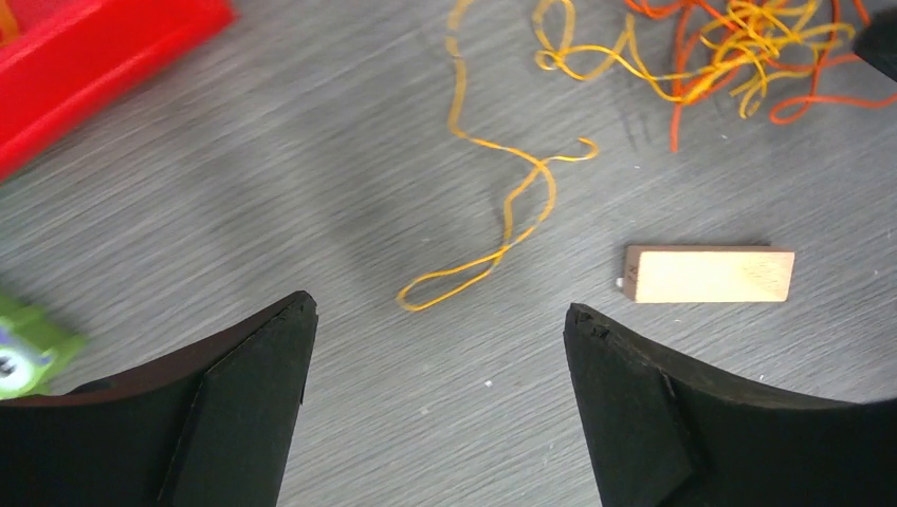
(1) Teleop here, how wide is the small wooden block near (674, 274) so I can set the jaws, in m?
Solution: About 0.026 m across.
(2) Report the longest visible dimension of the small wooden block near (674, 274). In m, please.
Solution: 0.077 m, roughly.
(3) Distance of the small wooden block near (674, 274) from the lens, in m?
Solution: Roughly 0.206 m from the viewpoint.
